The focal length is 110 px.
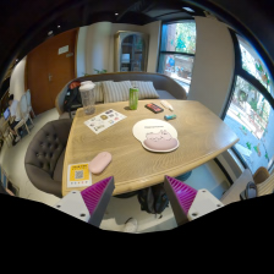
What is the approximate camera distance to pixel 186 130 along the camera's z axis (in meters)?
0.56

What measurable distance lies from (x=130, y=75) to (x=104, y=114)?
126.0 cm

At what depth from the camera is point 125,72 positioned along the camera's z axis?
1516mm

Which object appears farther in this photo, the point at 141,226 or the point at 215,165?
the point at 215,165

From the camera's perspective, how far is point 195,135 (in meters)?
0.54

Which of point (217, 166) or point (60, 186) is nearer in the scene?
point (60, 186)

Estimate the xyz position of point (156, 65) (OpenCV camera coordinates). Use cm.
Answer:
(48.1, -183.2, 227.1)

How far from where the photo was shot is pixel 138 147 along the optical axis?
44.9 cm

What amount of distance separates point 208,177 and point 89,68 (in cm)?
343.0

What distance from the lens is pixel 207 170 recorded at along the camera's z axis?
3.656 feet

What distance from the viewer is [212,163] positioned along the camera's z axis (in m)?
1.20

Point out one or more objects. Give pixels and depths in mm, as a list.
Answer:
- bench (172,91): 1590 mm
- pink mouse (100,161): 360 mm

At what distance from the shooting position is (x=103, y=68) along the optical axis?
2.42 m

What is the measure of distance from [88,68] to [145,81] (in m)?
1.84

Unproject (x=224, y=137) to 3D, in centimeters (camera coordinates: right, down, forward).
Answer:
(58.8, 0.6, 53.7)

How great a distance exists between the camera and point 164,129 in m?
0.55

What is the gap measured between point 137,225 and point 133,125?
2.607ft

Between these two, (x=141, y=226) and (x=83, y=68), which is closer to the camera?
(x=141, y=226)
